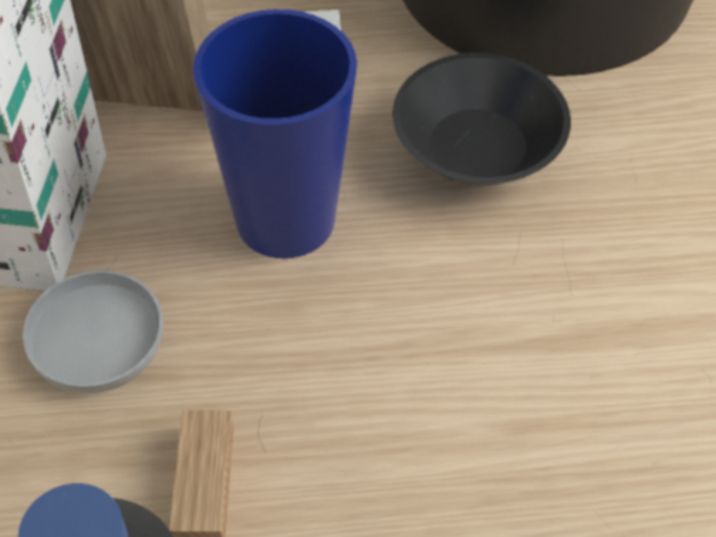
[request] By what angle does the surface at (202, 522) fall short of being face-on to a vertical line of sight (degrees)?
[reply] 0
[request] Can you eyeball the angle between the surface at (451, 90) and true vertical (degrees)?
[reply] 38
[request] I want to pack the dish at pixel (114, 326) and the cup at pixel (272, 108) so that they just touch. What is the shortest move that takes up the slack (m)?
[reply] 0.05
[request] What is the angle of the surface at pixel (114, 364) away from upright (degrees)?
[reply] 90
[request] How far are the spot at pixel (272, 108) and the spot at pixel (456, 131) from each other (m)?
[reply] 0.10
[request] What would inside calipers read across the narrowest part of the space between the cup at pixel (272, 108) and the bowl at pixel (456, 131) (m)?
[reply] 0.03
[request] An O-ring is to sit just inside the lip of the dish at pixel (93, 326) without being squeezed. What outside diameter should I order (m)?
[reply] 0.06
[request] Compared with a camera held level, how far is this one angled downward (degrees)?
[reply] 54
